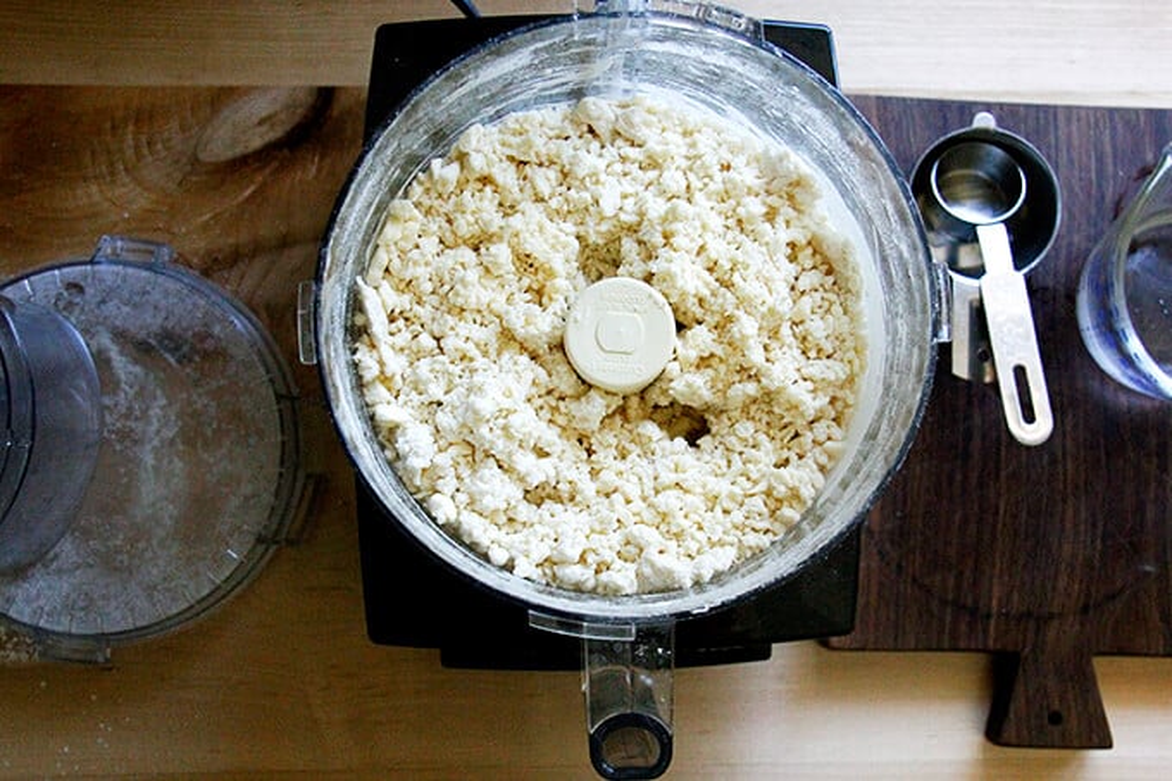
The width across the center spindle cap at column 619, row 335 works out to 39mm.
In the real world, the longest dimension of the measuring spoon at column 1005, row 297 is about 122mm.
